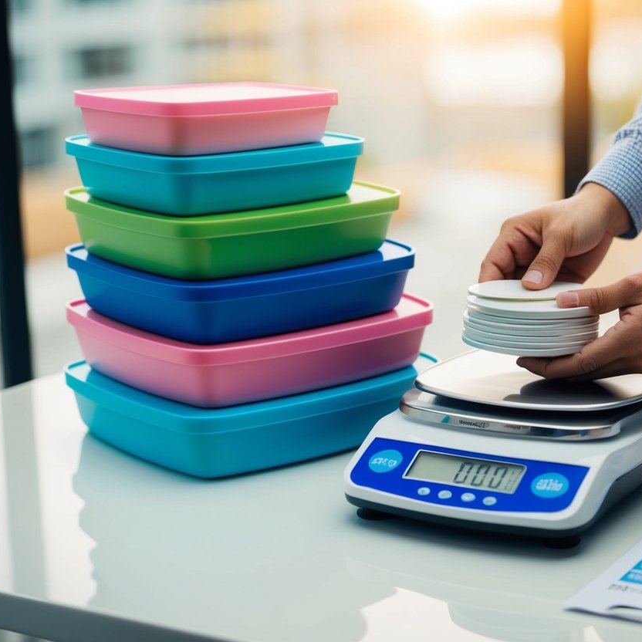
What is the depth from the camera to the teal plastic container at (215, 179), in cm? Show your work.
Edge pixels: (79, 176), (353, 172)
Physical span across the line of sight ≈ 20.1 cm
Span in the image = √((353 − 79)² + (176 − 172)²) = 274 px
Focal length ≈ 2170 px
Depth = focal length × physical span / span in the image = 2170 × 20.1 / 274 = 159.2 cm
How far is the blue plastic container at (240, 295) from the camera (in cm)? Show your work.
Edge pixels: (67, 265), (415, 260)
Physical span across the line of sight ≈ 25.7 cm
Span in the image = √((415 − 67)² + (265 − 260)²) = 348 px
Depth = focal length × physical span / span in the image = 2170 × 25.7 / 348 = 160.3 cm
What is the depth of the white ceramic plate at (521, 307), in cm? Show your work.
Edge pixels: (467, 305), (589, 313)
Physical span across the line of sight ≈ 8.5 cm
Span in the image = √((589 − 467)² + (313 − 305)²) = 122 px
Depth = focal length × physical span / span in the image = 2170 × 8.5 / 122 = 151.2 cm
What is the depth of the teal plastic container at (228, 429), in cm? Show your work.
Edge pixels: (65, 369), (436, 360)
Physical span across the line of sight ≈ 27.4 cm
Span in the image = √((436 − 65)² + (369 − 360)²) = 371 px
Depth = focal length × physical span / span in the image = 2170 × 27.4 / 371 = 160.3 cm
